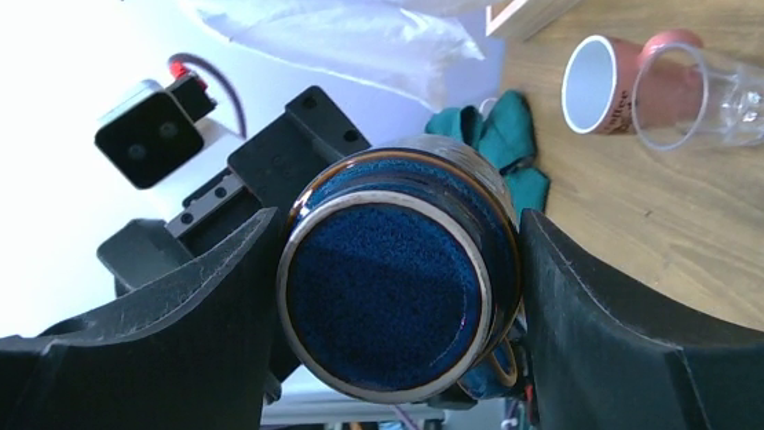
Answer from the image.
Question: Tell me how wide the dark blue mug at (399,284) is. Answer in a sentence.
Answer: Width-wise, the dark blue mug at (399,284) comes in at 5.5 cm.

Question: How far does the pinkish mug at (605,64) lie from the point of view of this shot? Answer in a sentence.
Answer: In this image, the depth of the pinkish mug at (605,64) is roughly 36.9 cm.

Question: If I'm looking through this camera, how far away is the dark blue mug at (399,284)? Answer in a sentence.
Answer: The image puts the dark blue mug at (399,284) at a depth of 11.6 cm.

